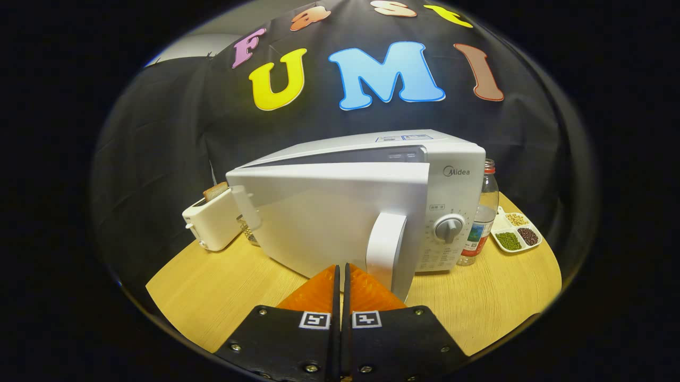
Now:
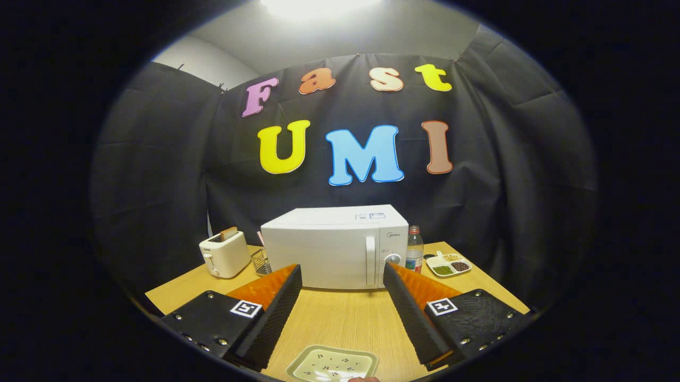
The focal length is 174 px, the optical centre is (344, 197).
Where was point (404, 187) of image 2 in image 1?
[446, 110]
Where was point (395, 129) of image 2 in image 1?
[421, 45]
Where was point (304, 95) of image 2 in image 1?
[296, 31]
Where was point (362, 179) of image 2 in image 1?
[386, 99]
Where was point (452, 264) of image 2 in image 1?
[519, 231]
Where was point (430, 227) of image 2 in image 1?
hidden
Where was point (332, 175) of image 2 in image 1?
[344, 98]
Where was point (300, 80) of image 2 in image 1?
[290, 22]
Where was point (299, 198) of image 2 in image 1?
[305, 132]
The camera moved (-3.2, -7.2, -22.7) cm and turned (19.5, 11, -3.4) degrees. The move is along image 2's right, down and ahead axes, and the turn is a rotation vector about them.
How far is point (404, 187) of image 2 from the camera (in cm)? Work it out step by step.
Same point in image 1: (446, 110)
Lens distortion: too large to triangulate
Depth by eye ~ 76.6 cm
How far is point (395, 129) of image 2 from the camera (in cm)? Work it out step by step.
Same point in image 1: (421, 45)
Lens distortion: too large to triangulate
Depth by eye ~ 74.7 cm
